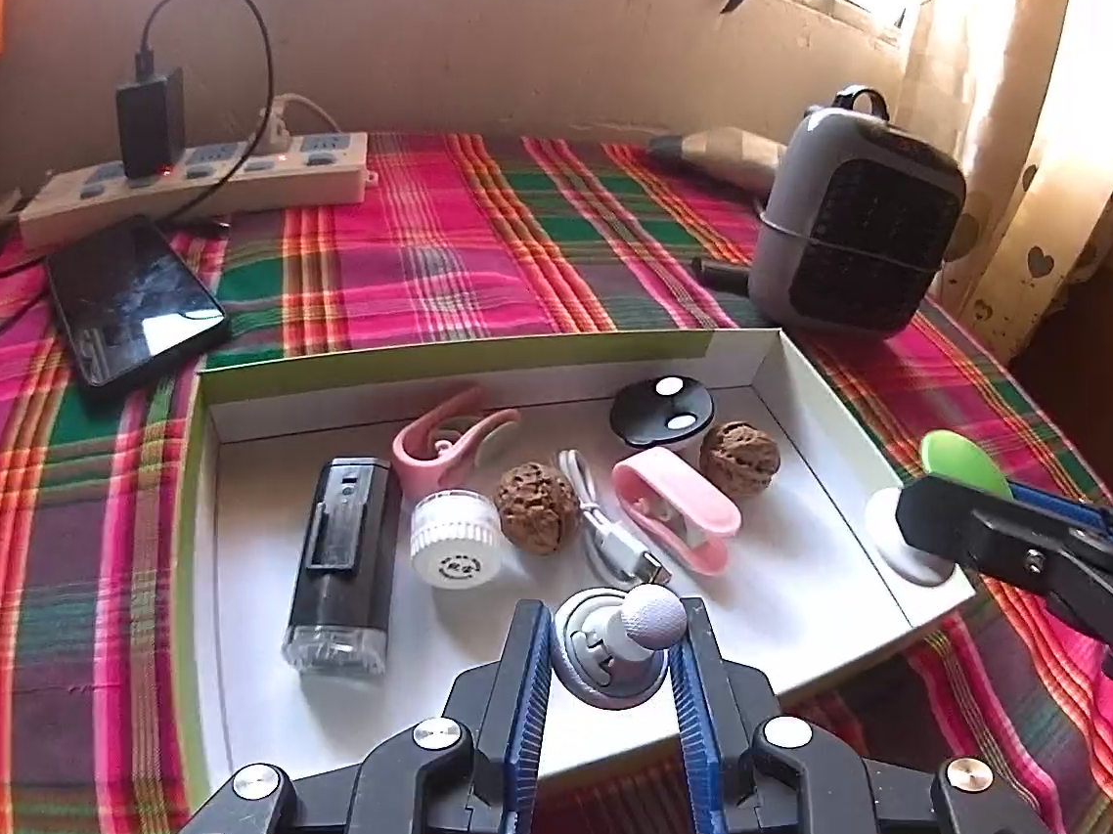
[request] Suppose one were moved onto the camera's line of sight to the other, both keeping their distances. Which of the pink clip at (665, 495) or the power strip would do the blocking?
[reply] the pink clip
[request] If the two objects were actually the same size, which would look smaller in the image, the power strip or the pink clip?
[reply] the power strip
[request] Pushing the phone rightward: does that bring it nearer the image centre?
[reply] yes
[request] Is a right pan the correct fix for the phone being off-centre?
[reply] no
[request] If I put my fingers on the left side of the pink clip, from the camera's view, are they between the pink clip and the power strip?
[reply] yes
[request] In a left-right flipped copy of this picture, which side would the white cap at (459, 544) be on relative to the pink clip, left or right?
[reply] right
